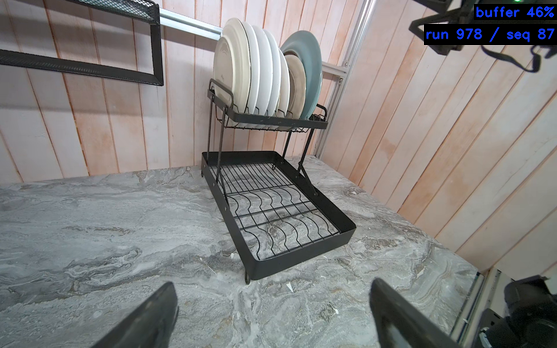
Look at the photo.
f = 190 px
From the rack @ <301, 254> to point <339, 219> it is 17.9cm.
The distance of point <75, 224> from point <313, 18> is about 87.8cm.
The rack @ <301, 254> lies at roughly 39.1cm from the camera.
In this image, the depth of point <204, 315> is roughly 31.4cm.
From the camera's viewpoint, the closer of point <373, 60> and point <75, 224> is point <75, 224>.
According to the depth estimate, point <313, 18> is 69.5cm from the camera.
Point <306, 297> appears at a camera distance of 37.7cm.
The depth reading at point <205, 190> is 57.3cm.
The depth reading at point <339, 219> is 51.7cm.
